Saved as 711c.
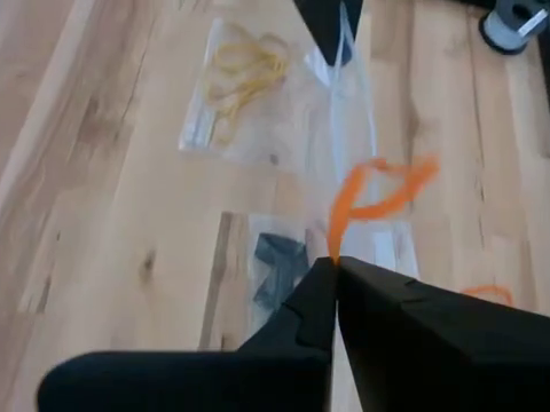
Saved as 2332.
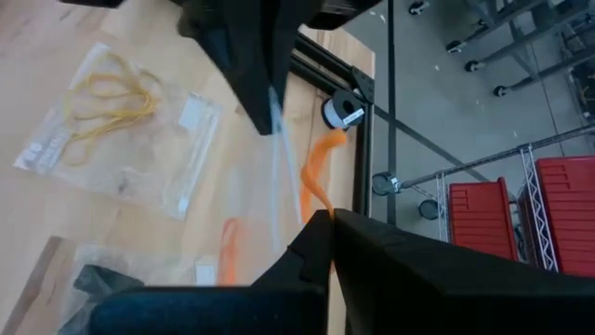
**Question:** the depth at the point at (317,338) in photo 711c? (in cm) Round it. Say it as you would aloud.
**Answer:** six centimetres

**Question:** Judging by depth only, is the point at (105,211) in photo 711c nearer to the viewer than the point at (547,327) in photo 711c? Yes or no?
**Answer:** no

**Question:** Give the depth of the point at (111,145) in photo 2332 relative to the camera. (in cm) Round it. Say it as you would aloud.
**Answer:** thirty-two centimetres

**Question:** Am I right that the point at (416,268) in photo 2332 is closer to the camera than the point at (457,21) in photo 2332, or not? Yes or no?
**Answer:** yes

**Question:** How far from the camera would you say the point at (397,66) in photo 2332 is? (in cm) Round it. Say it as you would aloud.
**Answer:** two hundred nineteen centimetres

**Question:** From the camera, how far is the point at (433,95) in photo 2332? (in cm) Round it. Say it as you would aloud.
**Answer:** two hundred thirty-seven centimetres

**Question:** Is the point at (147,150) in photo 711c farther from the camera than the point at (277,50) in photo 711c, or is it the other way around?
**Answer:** the point at (277,50) in photo 711c

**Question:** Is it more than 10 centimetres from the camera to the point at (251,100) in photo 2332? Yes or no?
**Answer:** yes

